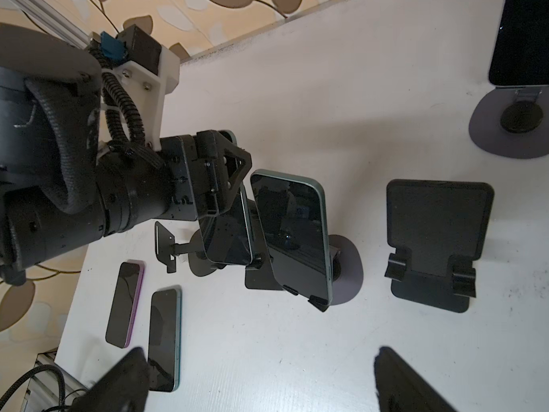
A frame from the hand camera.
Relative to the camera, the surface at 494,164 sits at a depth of 0.30 meters.
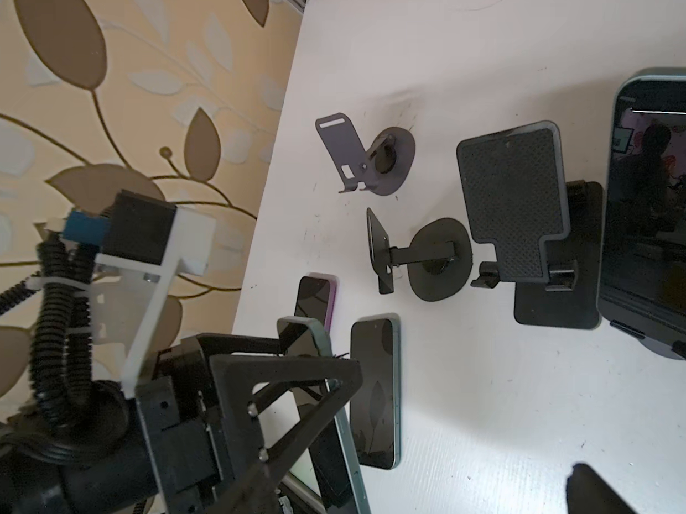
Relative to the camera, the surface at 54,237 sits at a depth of 0.21 meters.
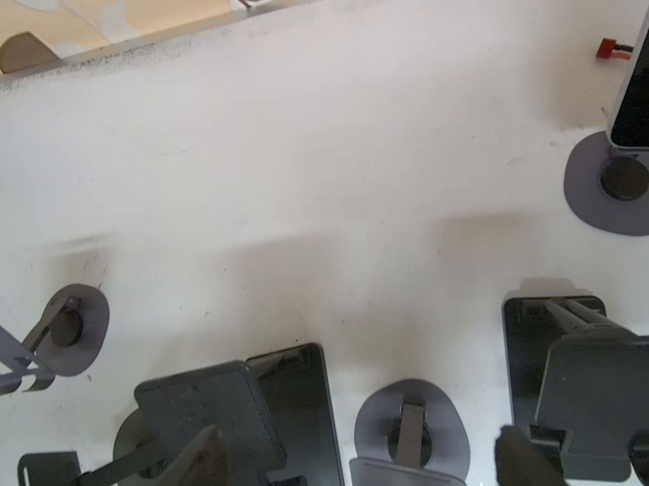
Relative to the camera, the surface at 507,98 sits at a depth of 0.31 meters.
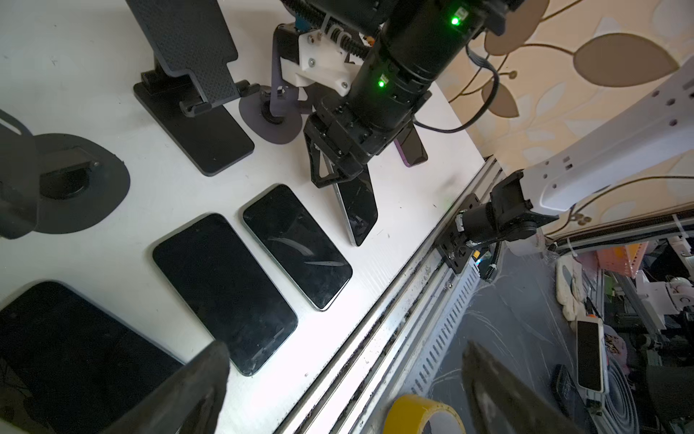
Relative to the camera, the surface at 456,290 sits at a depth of 0.42 meters.
